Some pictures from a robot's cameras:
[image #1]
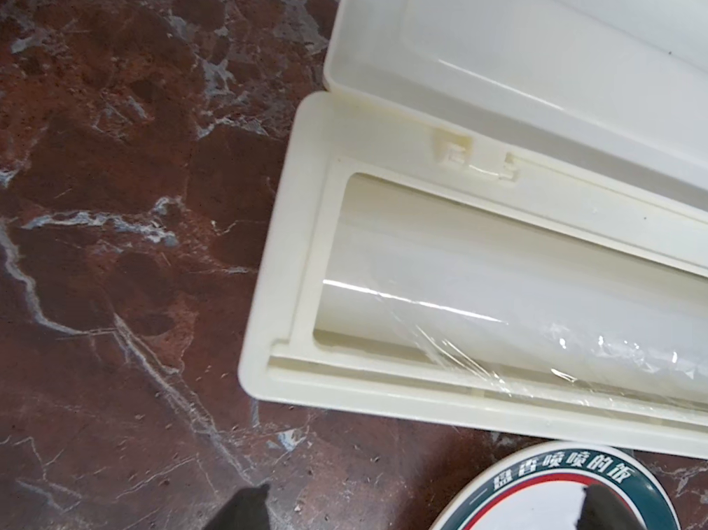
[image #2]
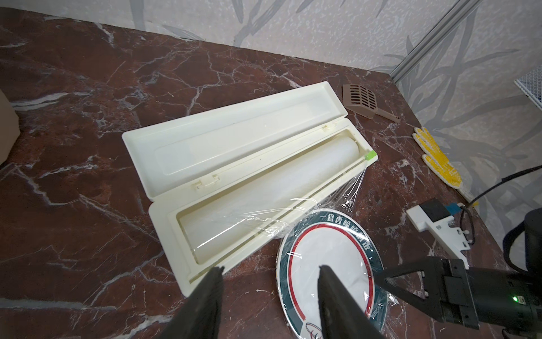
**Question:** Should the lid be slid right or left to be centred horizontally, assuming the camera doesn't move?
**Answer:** right

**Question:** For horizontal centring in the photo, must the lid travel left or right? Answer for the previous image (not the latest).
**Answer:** left

